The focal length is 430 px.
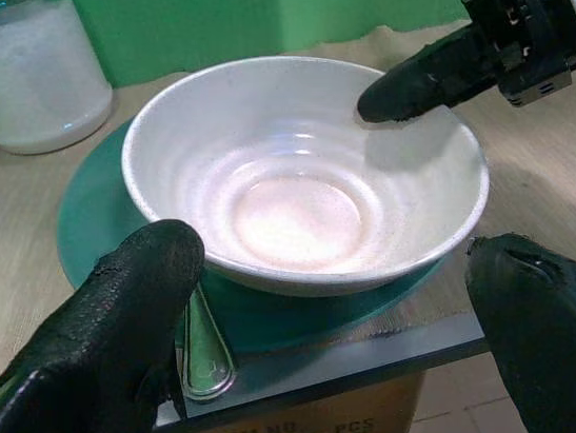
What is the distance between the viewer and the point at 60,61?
12.41 inches

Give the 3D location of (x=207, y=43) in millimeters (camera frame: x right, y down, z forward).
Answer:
(-75, -162, 402)

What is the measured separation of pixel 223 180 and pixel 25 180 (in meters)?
0.17

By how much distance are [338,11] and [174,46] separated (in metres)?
0.16

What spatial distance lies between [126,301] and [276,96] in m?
0.20

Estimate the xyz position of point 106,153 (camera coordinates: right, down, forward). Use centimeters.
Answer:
(-11.8, -4.1, 28.0)

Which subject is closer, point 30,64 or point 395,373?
point 395,373

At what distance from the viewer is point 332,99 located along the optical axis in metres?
0.25

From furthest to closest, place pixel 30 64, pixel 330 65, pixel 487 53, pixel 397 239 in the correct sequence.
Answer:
pixel 30 64 → pixel 330 65 → pixel 397 239 → pixel 487 53

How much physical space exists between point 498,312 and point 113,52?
402 mm

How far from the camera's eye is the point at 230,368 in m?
0.17

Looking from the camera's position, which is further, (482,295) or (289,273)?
(289,273)

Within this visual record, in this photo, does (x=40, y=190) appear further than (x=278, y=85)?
Yes

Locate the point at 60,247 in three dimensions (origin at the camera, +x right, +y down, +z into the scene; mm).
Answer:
(-118, 16, 225)

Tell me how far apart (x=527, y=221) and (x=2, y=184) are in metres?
0.35

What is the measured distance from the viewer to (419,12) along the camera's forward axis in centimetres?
41.8

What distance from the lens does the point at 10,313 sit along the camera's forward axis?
0.23m

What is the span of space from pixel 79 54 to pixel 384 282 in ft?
0.99

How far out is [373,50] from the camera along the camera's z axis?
405 mm

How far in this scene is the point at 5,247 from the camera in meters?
0.27

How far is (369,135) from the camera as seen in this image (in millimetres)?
239

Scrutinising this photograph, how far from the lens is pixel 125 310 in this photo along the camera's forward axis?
0.218 feet

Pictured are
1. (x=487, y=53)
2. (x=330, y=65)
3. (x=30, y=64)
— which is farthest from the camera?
(x=30, y=64)
